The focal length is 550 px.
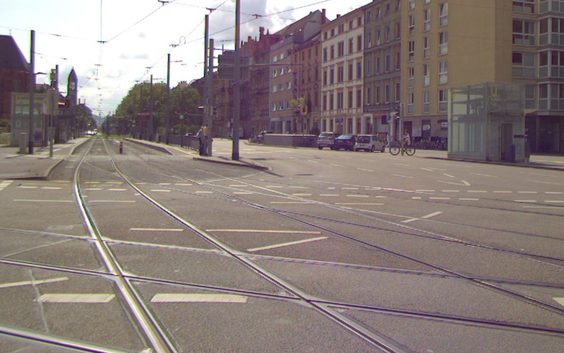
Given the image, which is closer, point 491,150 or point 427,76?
point 491,150

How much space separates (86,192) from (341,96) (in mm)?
62800

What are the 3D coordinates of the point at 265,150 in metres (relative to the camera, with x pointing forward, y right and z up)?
(37.02, -1.09, 1.68)

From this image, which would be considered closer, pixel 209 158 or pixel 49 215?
pixel 49 215

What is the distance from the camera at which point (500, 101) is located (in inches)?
1183

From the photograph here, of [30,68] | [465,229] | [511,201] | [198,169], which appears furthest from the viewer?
[30,68]

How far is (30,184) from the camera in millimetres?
14840

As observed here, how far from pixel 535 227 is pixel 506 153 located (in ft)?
78.2

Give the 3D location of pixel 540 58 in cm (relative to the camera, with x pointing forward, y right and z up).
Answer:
(4939, 2413, 1050)

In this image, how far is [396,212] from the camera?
33.5 ft

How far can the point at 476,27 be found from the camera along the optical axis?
46.7 m

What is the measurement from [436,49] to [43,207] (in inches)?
1900

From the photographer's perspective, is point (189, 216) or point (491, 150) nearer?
point (189, 216)

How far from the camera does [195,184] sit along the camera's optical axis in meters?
15.4

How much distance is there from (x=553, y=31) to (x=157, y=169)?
3915cm

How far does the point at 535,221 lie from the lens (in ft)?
30.7

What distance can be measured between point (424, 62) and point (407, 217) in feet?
159

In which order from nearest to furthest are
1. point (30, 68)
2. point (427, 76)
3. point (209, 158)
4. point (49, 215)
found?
1. point (49, 215)
2. point (209, 158)
3. point (30, 68)
4. point (427, 76)

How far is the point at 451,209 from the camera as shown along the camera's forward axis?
10565mm

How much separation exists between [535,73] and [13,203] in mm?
45751

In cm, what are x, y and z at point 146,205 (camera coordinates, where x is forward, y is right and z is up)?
(1090, -262, -53)

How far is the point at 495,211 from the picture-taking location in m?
10.4

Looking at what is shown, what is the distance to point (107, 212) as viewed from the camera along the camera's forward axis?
1004 centimetres
